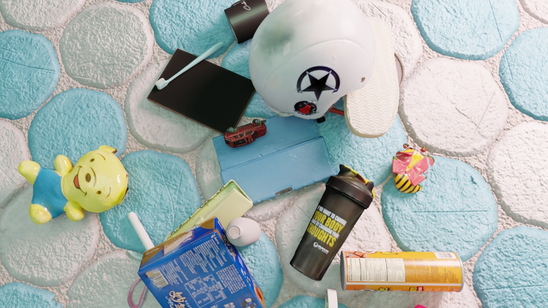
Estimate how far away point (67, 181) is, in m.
0.781
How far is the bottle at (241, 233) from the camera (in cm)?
72.6
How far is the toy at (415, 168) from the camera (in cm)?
80.5
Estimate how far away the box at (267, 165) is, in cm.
82.8
